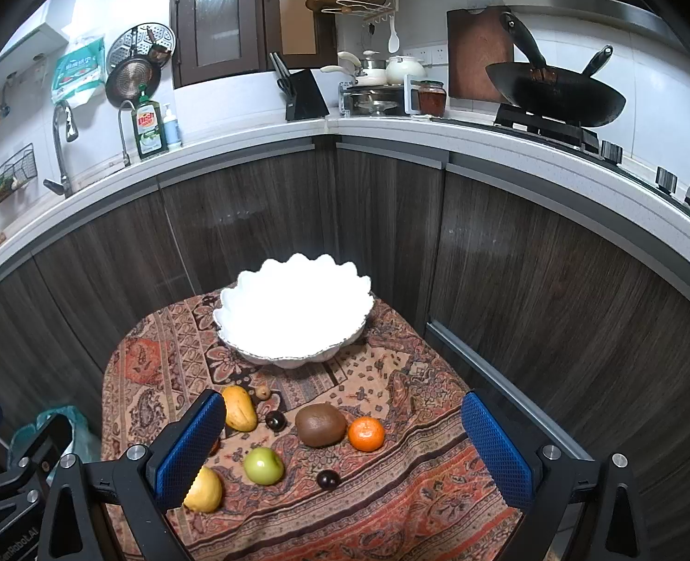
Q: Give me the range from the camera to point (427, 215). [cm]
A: Point (427, 215) sits about 49.7 centimeters away.
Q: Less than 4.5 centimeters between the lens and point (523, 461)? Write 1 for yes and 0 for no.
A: 0
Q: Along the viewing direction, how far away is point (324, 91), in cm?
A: About 107.7 centimeters from the camera.
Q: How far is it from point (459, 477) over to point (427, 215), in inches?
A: About 16.7 inches apart.
